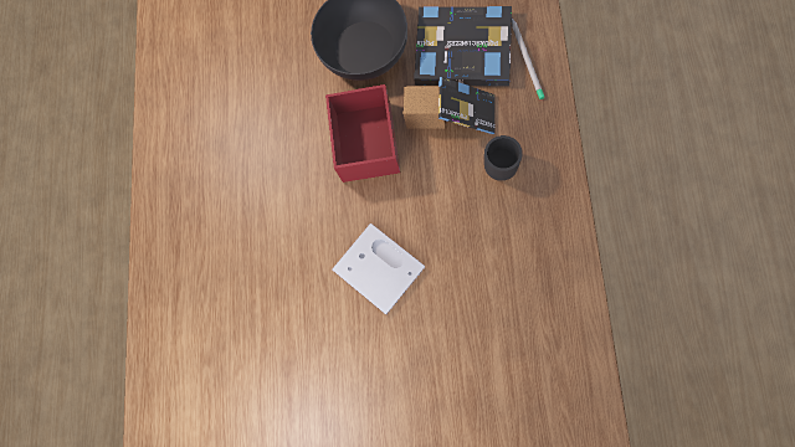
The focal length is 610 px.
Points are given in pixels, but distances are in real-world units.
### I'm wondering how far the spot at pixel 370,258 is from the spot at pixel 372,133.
7.9 in

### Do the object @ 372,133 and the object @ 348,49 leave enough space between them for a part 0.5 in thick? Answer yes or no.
yes

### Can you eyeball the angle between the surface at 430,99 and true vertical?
90°

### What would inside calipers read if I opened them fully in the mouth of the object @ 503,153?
1.8 in

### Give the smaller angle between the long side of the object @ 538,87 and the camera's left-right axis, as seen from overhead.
74°

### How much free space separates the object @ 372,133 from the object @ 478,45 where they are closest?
1.9 in

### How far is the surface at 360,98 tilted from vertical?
0°

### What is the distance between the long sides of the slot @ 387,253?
1.0 in

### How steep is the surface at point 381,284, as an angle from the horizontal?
0°

